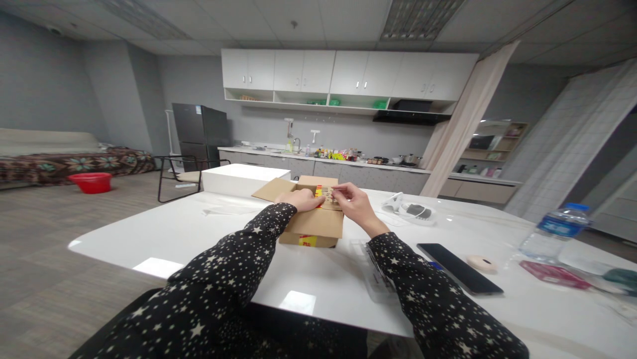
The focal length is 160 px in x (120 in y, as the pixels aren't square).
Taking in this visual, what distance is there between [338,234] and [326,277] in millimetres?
122

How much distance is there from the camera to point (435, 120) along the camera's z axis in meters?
2.236

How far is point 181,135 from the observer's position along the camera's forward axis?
8.412ft

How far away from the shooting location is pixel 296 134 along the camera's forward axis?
9.353ft

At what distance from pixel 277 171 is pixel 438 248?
736mm

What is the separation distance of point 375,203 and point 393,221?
0.662 feet

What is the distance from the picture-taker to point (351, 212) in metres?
0.334

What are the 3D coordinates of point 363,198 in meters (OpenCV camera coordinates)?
(0.099, 0.047, 0.338)

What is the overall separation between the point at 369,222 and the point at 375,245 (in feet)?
0.190

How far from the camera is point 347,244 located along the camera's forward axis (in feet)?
1.442

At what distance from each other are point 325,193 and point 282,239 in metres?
0.207

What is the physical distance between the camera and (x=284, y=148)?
9.653 feet

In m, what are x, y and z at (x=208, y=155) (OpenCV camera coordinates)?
(-1.966, -0.637, 2.795)

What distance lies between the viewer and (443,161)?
2.057m

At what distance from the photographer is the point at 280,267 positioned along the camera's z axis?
0.348m

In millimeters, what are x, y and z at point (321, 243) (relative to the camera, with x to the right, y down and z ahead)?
(10, 219, 417)

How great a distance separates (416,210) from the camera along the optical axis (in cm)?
63.2

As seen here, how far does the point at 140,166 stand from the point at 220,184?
14.532 feet
